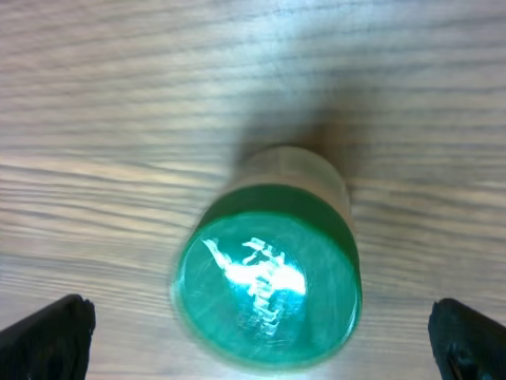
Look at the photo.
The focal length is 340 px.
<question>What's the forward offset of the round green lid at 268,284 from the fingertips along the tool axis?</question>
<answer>around 17 mm</answer>
